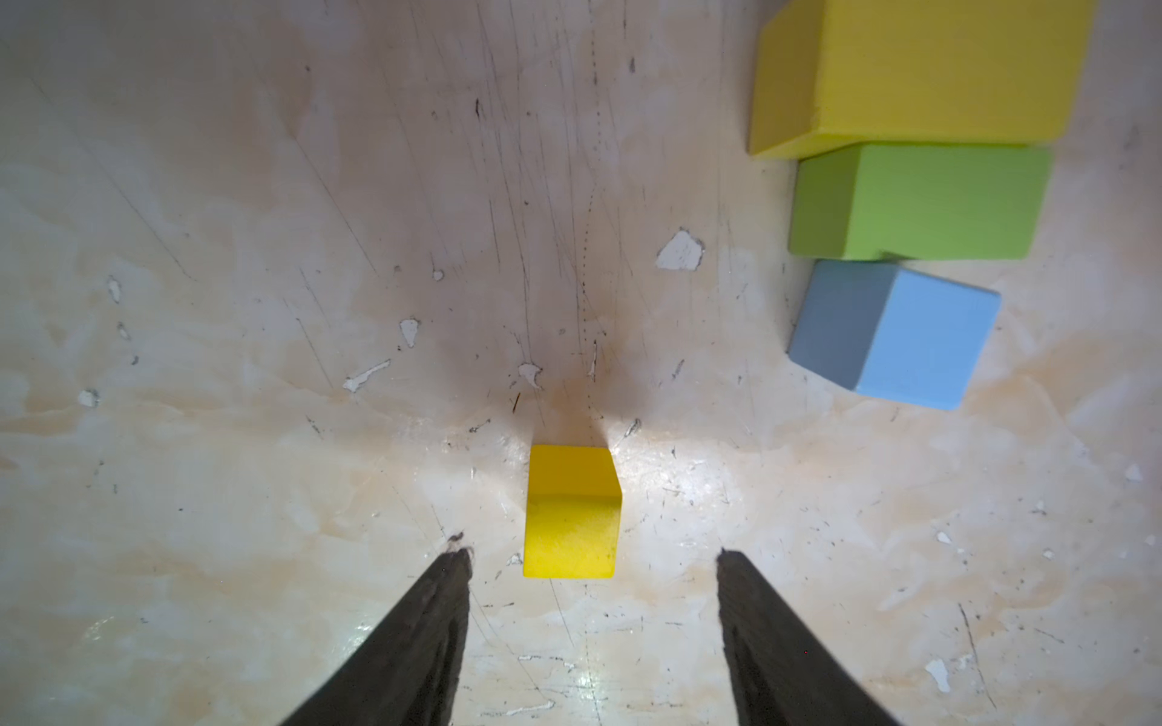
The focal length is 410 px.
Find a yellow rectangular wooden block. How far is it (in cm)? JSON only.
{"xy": [575, 490], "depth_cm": 10.7}
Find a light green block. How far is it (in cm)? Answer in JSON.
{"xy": [885, 200], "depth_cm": 9.7}
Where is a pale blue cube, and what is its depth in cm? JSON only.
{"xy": [893, 328], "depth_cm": 10.0}
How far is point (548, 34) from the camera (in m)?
0.101
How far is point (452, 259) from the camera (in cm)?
11.2
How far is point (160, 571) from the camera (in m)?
0.127
